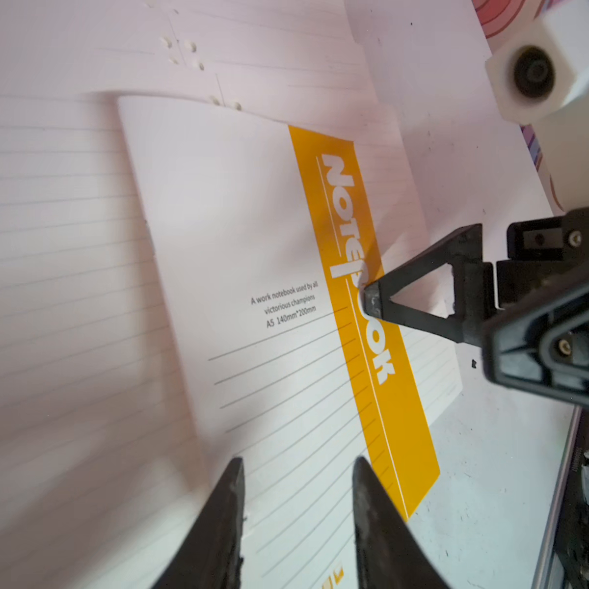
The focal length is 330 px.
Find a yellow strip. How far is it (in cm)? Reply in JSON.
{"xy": [390, 410], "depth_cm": 19.8}
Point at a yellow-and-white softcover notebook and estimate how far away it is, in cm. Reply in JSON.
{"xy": [302, 389], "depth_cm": 15.8}
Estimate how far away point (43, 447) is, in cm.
10.1
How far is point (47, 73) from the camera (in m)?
0.116
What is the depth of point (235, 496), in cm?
7.8
